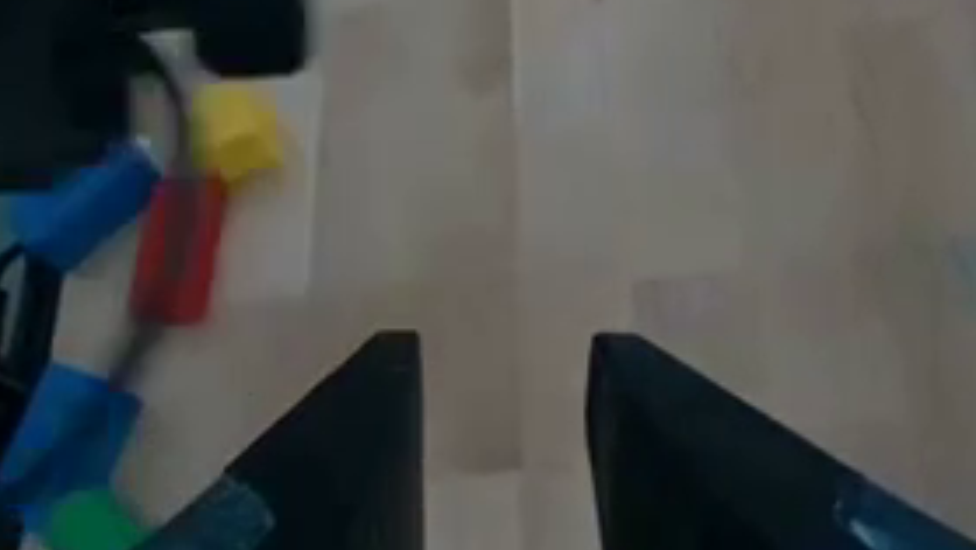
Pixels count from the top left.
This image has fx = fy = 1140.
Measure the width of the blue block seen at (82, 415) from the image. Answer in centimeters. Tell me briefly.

Somewhere near 3.9 centimetres.

